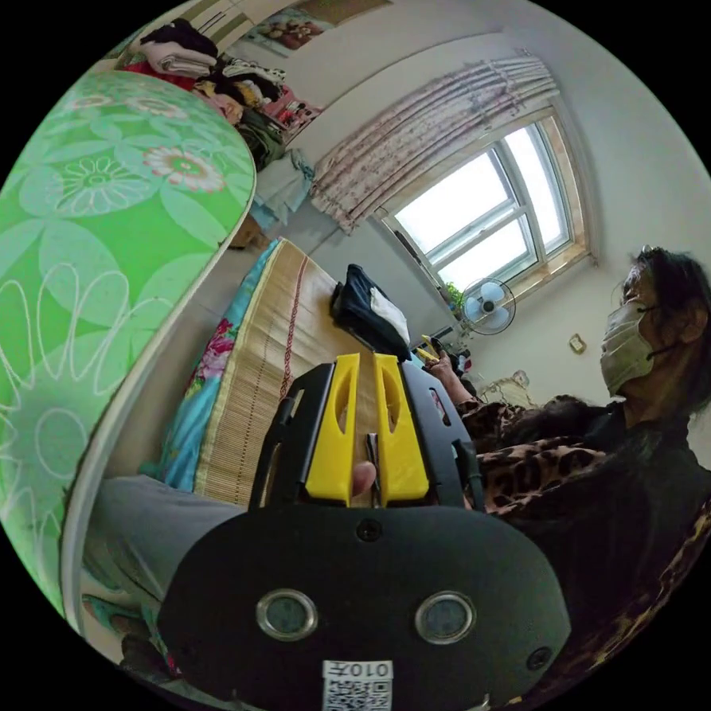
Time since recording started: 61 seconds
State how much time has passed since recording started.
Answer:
61 seconds
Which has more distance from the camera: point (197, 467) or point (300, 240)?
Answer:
Point (300, 240) is deeper.
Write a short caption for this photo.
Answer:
A gripper with yellow fingers is held up in a bedroom beside a person wearing a face mask.
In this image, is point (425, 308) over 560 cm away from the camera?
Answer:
no
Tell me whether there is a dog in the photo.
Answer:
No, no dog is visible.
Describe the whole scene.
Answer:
A fisheye view shows a lived-in room with a woven mat on a bed, a bright window under a patterned curtain, and a fan nearby. A bright green surface with a floral pattern fills the left side, with piled clothes beyond it. A dark-haired person sits on the right, and a black gripper is in the foreground.
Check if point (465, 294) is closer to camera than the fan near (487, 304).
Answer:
no
